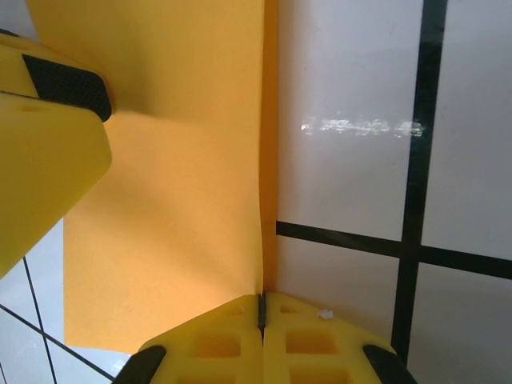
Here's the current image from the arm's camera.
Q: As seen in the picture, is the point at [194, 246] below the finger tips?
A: No.
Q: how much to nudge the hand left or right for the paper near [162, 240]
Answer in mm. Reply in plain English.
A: The lateral move that lines the hand up with the paper near [162, 240] is 34 mm left.
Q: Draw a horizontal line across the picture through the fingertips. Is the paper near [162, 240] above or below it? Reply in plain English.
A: The paper near [162, 240] appears above the fingertips in the picture.
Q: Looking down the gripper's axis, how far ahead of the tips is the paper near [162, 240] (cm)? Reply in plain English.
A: Looking down the gripper's axis, the fingertips are behind the paper near [162, 240] by 2.2 cm.
